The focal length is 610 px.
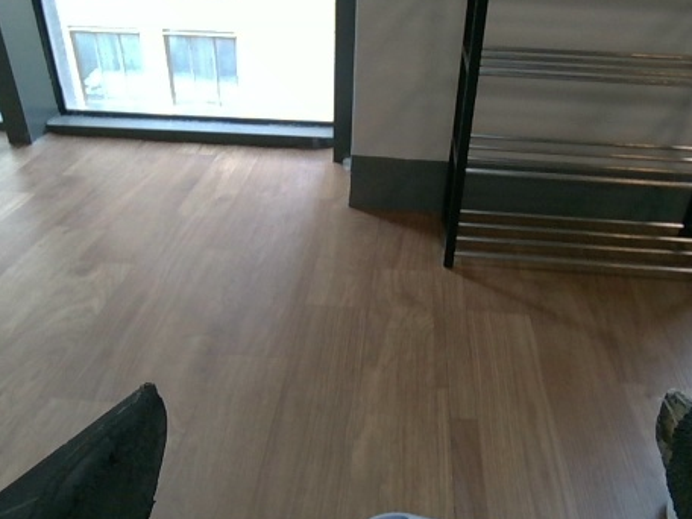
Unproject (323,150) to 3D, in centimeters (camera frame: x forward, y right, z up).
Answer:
(160.6, -5.8, 28.4)

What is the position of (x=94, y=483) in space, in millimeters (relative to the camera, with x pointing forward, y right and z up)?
(77, -32, -29)

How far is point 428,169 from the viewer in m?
1.261

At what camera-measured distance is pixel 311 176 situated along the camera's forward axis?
4.778 feet

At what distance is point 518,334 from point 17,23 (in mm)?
1544

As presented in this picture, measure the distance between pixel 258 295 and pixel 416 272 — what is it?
0.275 meters

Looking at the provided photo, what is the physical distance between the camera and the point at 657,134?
1179 millimetres

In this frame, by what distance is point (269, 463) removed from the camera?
0.704 m

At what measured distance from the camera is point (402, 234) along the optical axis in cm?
118.8

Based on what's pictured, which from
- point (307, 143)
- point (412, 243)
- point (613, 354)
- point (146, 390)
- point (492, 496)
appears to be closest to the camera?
point (146, 390)

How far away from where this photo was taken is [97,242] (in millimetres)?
1182

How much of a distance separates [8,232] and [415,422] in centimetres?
93.2

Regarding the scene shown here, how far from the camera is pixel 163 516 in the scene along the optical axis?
647 mm

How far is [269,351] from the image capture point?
876 millimetres

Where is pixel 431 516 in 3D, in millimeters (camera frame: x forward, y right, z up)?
(639, 92, -276)

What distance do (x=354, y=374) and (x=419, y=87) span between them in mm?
627

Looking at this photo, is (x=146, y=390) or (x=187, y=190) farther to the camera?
(x=187, y=190)

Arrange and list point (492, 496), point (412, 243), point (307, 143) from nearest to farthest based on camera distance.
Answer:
point (492, 496)
point (412, 243)
point (307, 143)

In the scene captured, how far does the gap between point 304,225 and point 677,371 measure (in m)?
0.712

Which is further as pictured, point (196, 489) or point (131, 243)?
point (131, 243)

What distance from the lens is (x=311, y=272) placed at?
1.066 meters

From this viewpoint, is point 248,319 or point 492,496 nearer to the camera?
point 492,496

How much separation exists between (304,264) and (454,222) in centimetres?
28.2
